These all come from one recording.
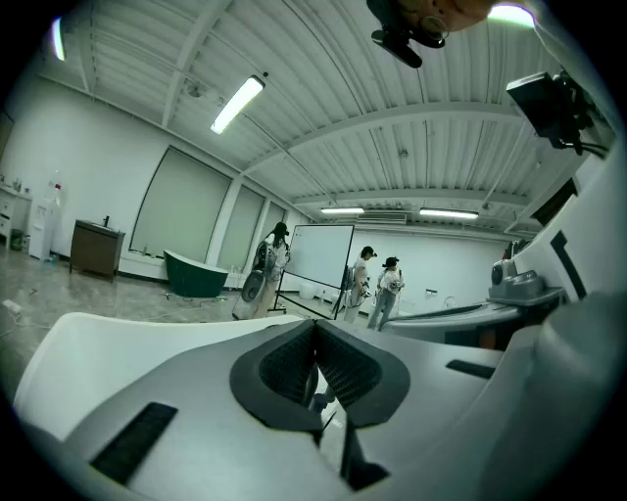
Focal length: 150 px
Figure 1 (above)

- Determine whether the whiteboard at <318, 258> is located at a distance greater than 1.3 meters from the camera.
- Yes
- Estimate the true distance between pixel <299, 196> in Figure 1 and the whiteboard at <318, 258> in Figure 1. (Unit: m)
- 3.26 meters
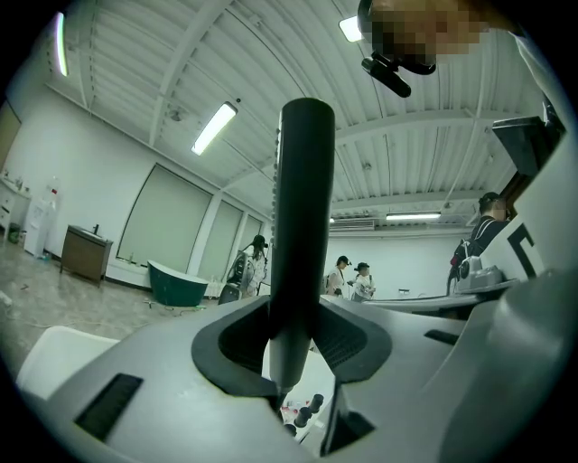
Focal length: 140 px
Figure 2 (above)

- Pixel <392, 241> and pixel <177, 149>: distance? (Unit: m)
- 7.66 meters
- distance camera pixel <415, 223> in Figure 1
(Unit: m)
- 4.89 meters
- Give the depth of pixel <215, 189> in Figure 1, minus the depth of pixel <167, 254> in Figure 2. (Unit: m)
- 0.54 meters
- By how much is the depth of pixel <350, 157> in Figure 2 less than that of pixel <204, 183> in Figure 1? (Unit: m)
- 0.82 meters
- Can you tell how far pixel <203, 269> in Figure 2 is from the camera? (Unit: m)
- 3.95 meters
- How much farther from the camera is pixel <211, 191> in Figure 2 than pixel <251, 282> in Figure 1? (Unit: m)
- 1.63 meters
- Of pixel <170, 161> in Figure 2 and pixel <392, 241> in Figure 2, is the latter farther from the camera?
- Yes
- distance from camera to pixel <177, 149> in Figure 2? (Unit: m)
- 2.78 meters
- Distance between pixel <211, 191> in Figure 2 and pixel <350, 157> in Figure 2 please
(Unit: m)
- 4.17 meters
